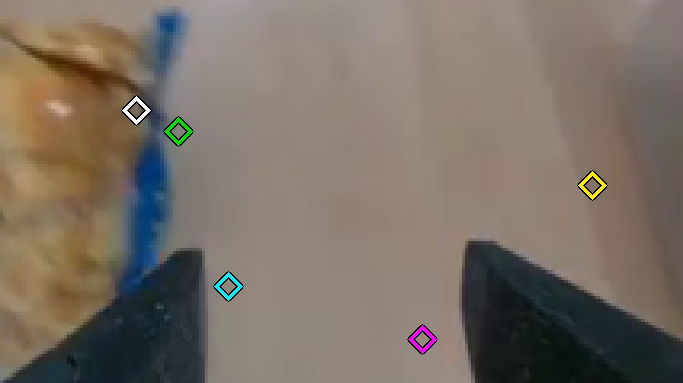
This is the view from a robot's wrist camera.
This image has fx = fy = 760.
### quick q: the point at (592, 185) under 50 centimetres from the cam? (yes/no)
Yes.

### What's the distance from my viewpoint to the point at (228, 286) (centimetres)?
17.6

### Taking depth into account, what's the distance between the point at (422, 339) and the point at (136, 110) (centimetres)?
8.6

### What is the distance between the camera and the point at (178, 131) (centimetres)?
19.6

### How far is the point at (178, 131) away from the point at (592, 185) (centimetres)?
12.4

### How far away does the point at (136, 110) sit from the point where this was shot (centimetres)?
16.4

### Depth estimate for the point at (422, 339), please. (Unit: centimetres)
18.6

